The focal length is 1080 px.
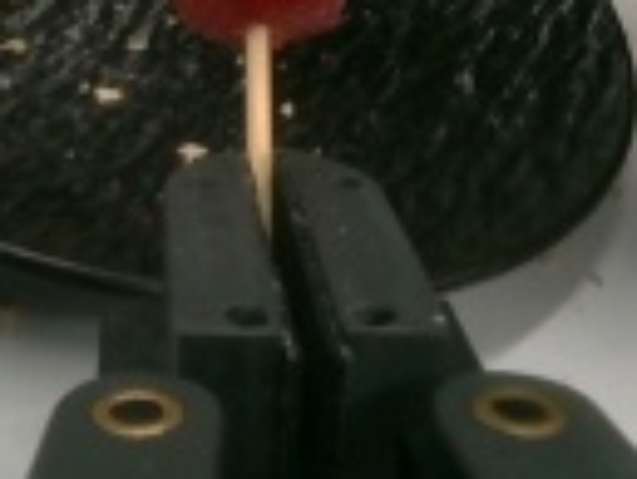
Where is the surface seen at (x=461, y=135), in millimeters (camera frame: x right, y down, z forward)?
(27, -20, 213)

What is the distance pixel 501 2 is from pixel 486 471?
19.7 centimetres

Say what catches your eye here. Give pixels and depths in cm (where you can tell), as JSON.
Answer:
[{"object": "thin wooden skewer", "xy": [259, 101]}, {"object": "round black textured plate", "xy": [481, 56], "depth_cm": 23.6}]

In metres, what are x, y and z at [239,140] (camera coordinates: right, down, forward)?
(-0.015, -0.018, 0.196)

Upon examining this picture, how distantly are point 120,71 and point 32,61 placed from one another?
0.056 ft

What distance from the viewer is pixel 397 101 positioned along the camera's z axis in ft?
0.720

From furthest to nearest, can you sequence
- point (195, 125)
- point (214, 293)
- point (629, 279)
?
point (629, 279), point (195, 125), point (214, 293)

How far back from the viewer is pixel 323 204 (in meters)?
0.097

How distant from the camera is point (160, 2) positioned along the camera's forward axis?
0.724 feet

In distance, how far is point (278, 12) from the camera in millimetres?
108

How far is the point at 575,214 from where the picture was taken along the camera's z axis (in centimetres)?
19.4

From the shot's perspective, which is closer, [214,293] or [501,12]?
[214,293]

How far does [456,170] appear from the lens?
20.3 centimetres

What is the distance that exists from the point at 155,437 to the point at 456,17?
192 mm

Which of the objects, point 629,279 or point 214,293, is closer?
point 214,293

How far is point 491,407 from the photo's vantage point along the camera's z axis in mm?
75

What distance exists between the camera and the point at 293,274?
0.092 metres
